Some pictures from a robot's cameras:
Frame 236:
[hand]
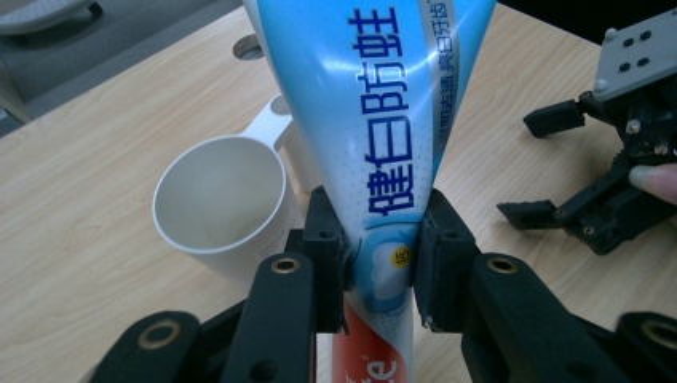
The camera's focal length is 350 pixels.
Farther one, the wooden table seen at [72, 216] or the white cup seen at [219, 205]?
The wooden table.
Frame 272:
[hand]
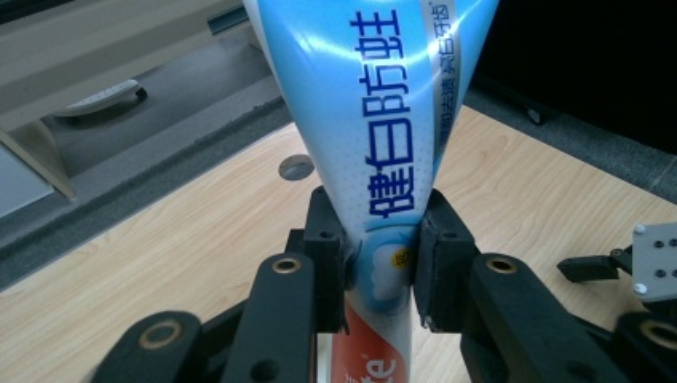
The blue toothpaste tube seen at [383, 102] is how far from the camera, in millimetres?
67 mm.
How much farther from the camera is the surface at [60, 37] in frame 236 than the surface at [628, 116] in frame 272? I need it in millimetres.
545 mm.
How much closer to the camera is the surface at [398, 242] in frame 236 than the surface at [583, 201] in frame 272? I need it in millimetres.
287 mm.
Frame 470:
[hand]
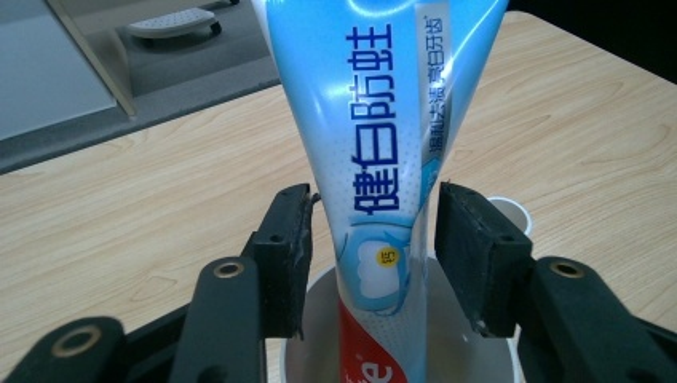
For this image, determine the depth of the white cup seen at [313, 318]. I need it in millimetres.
117 mm.
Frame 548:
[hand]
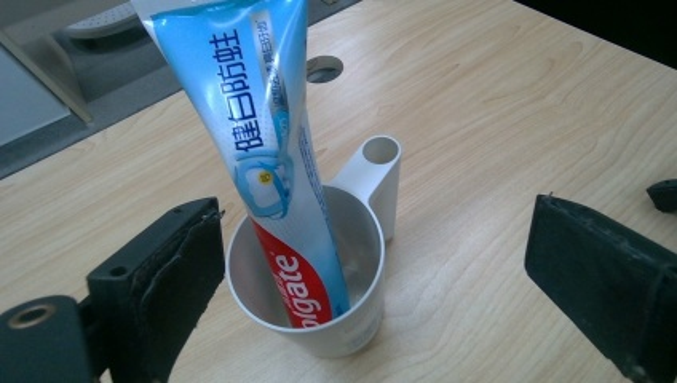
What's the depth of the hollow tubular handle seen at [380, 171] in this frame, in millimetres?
180 mm.
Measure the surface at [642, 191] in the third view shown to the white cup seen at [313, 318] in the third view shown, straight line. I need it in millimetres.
282 mm.
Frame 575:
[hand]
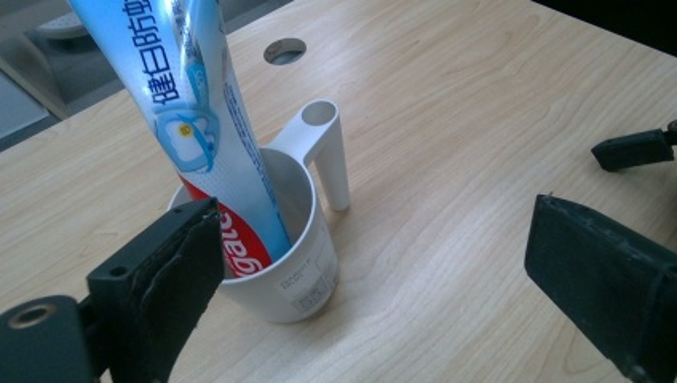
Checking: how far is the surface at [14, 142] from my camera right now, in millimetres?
1310 mm.
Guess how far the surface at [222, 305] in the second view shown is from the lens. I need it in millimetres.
346 mm.
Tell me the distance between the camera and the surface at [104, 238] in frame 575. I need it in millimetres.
286 mm.
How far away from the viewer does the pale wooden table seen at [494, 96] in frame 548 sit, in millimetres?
336 mm.
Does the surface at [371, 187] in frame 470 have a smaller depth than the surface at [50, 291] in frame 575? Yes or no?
Yes.
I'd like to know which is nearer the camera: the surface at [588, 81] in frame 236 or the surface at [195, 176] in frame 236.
The surface at [195, 176] in frame 236.
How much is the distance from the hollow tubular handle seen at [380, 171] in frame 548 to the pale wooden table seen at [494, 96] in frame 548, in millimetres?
219 mm.
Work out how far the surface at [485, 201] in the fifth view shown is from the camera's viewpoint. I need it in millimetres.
259 mm.
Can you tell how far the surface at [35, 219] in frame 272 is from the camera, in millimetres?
1346 mm.
